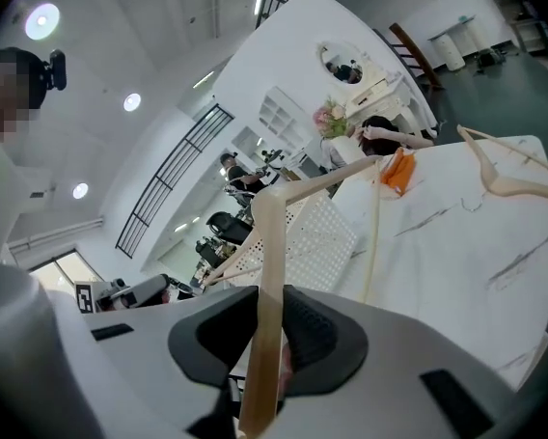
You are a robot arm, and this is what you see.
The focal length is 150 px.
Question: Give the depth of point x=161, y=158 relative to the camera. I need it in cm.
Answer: 369.6 cm

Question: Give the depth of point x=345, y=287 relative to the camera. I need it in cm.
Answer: 32.8 cm

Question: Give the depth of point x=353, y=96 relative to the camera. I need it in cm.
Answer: 131.1 cm

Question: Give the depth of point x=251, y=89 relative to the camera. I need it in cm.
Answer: 238.7 cm

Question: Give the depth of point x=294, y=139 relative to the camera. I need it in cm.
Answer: 289.1 cm

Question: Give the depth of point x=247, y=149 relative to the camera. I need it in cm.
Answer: 474.9 cm

